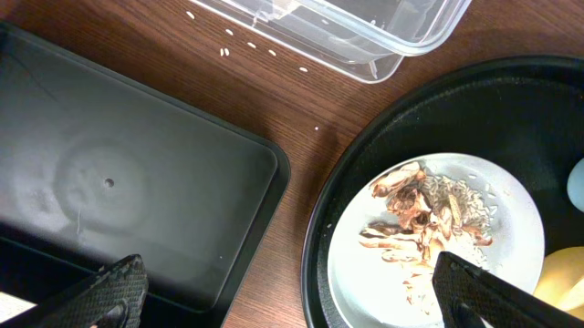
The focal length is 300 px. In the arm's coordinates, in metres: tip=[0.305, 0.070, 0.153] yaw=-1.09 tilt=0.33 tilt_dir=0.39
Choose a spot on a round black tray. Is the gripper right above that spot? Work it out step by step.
Round black tray: pixel (497, 112)
Going straight down, the gripper lands at: (286, 181)
Gap right in the image ≈ 0.179 m
Gap up in the image ≈ 0.060 m
Image right, in the arm's axes = (cos(yaw), sin(yaw)) = (cos(-1.09), sin(-1.09)) = (0.462, -0.887)
Image up, in the arm's axes = (-sin(yaw), cos(yaw)) = (0.887, 0.462)
Move = gap right × image right + gap up × image up = 0.179 × (0.462, -0.887) + 0.060 × (0.887, 0.462) = (0.136, -0.131) m
New position = tip + move = (0.305, 0.070) + (0.136, -0.131) = (0.441, -0.061) m
Length of the move = √(0.136² + (-0.131)²) = 0.189 m
Lined up (within 0.02 m)? 0.189 ≥ 0.02, so no
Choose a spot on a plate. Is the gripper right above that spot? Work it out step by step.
Plate: pixel (366, 281)
Going straight down, the gripper lands at: (286, 181)
Gap right in the image ≈ 0.073 m
Gap up in the image ≈ -0.092 m
Image right, in the arm's axes = (cos(yaw), sin(yaw)) = (cos(-1.09), sin(-1.09)) = (0.462, -0.887)
Image up, in the arm's axes = (-sin(yaw), cos(yaw)) = (0.887, 0.462)
Move = gap right × image right + gap up × image up = 0.073 × (0.462, -0.887) + (-0.092) × (0.887, 0.462) = (-0.048, -0.107) m
New position = tip + move = (0.305, 0.070) + (-0.048, -0.107) = (0.257, -0.037) m
Length of the move = √((-0.048)² + (-0.107)²) = 0.117 m
Lined up (within 0.02 m)? 0.117 ≥ 0.02, so no
